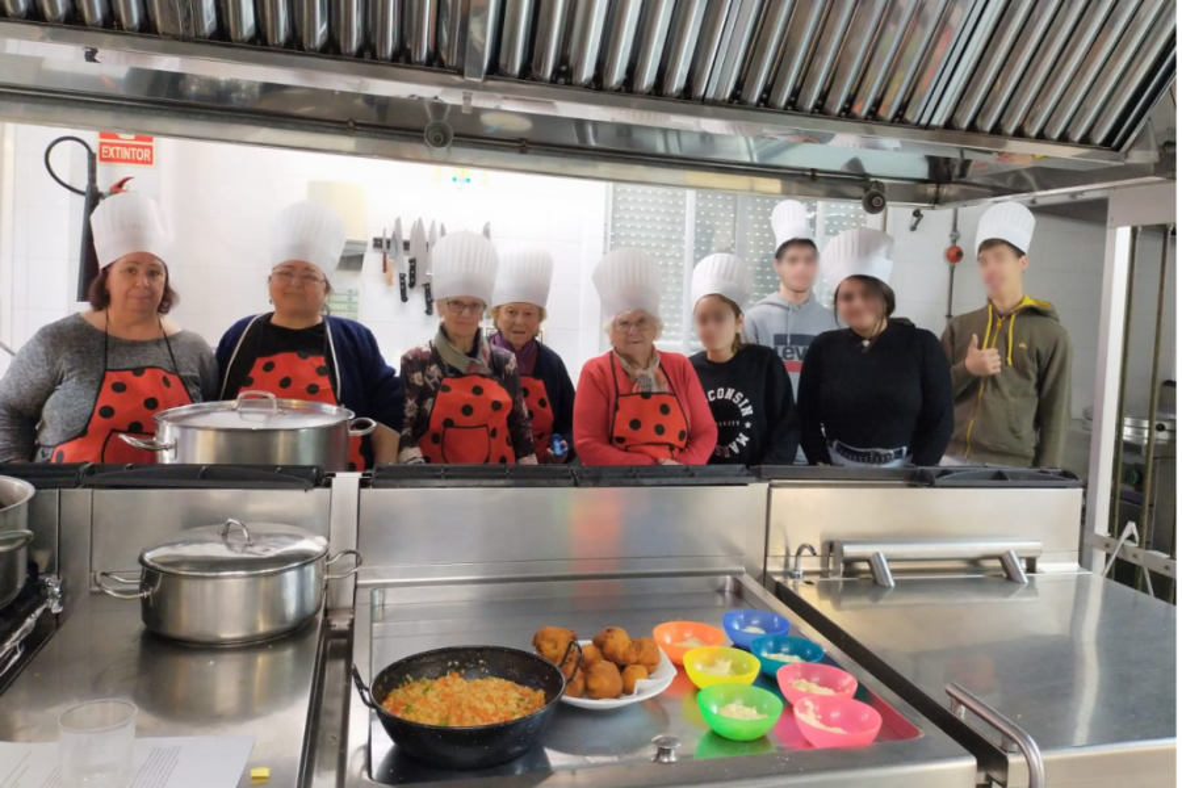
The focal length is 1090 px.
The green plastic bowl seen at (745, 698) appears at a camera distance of 1.6 metres.
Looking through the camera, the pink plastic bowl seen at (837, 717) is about 1.6 metres away.
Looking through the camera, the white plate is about 1.7 metres away.
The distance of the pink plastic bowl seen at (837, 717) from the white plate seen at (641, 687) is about 0.3 metres.
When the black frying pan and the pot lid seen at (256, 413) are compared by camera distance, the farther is the pot lid.
